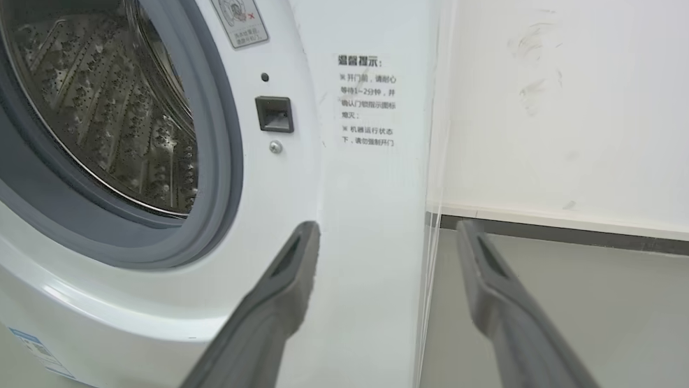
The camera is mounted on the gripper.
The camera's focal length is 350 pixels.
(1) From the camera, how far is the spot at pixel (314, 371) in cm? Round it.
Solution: 33 cm
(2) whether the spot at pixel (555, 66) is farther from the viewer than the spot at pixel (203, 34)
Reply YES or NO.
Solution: YES
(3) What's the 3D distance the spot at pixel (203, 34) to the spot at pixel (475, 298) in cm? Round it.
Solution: 21 cm
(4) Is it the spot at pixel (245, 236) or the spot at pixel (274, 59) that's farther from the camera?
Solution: the spot at pixel (245, 236)
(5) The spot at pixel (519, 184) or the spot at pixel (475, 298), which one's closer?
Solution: the spot at pixel (475, 298)
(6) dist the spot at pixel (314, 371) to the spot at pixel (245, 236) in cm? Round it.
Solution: 15 cm
